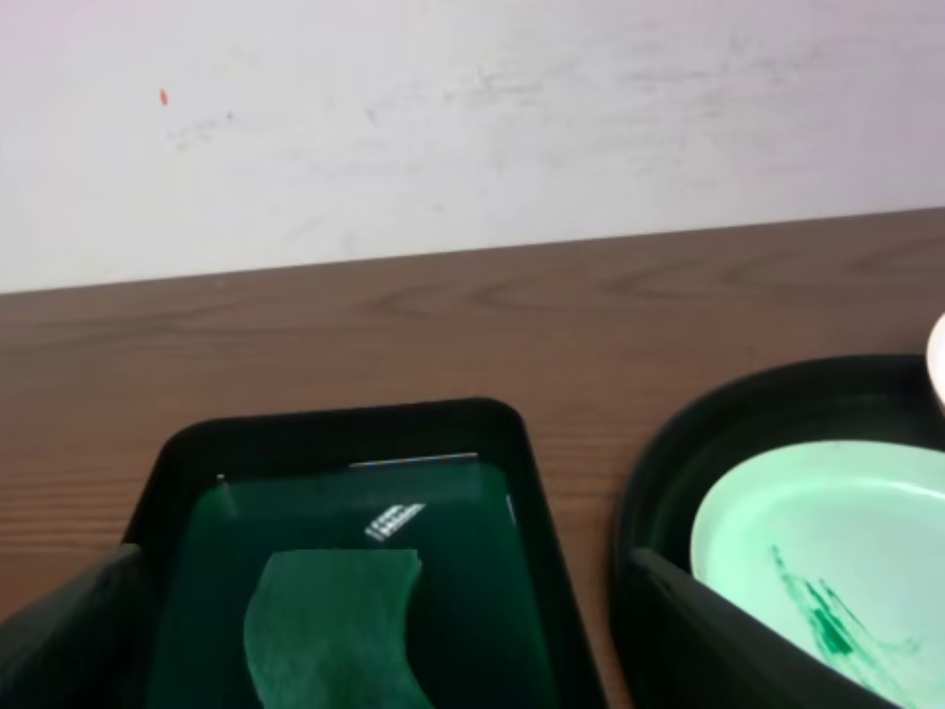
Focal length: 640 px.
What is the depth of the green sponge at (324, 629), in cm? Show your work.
Actual span: about 6.3 cm
Opposite edges: (245, 629), (404, 629)
Apparent span = 404 - 245 = 159 px
Distance from the camera = focal length * actual span / apparent span = 640 * 6.3 / 159 = 25.4 cm
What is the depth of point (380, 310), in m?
0.523
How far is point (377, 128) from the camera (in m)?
0.540
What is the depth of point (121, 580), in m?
0.083
